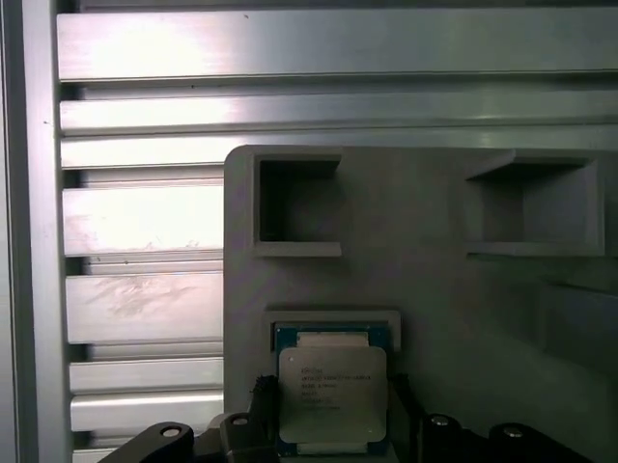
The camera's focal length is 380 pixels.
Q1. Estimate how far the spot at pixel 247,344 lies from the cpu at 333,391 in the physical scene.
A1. 4.3 centimeters

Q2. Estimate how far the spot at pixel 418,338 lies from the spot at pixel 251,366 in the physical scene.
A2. 7.5 centimeters

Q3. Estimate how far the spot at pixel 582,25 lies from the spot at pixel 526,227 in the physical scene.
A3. 10.1 centimeters

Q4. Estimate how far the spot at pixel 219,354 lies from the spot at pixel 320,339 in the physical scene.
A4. 5.1 centimeters

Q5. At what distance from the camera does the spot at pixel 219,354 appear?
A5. 17.5 centimeters

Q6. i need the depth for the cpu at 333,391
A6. 15.1 centimeters

